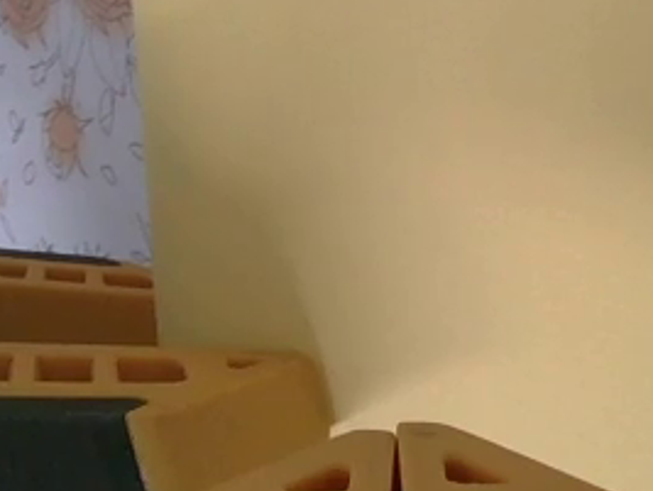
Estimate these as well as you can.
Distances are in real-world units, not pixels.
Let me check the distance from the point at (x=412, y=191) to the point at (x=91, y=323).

0.070 m.

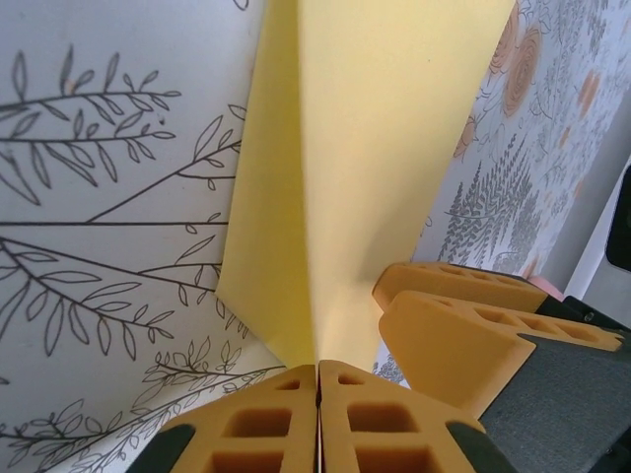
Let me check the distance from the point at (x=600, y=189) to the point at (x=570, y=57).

0.474 m.

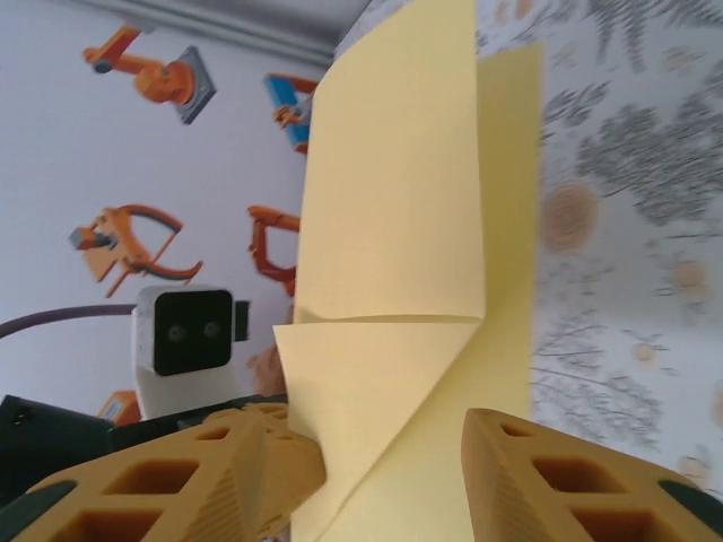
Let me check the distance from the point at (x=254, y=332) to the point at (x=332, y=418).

0.614 m.

